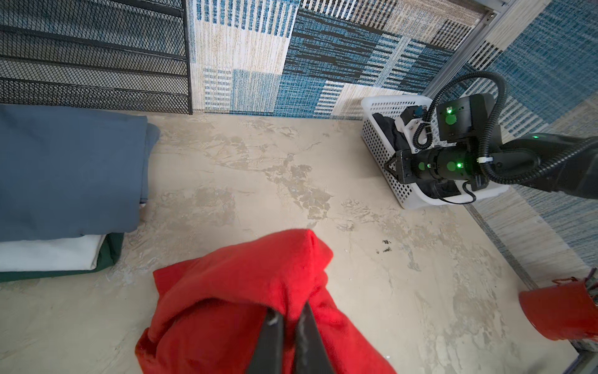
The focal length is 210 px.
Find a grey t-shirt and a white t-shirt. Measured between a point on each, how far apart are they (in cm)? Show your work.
Grey t-shirt: at (64, 169), depth ≈ 29.8 cm
White t-shirt: at (49, 256), depth ≈ 26.6 cm
Difference across the image ≈ 10.7 cm
Depth difference = 29.8 - 26.6 = 3.2 cm
Straight-line distance = √(difference across the image² + depth difference²) = √(10.7² + 3.2²) = 11.2 cm
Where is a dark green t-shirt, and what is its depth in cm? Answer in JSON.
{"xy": [111, 256], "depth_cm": 30.3}
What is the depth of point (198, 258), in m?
0.340
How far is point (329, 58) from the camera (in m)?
0.569
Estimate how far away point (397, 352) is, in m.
0.352
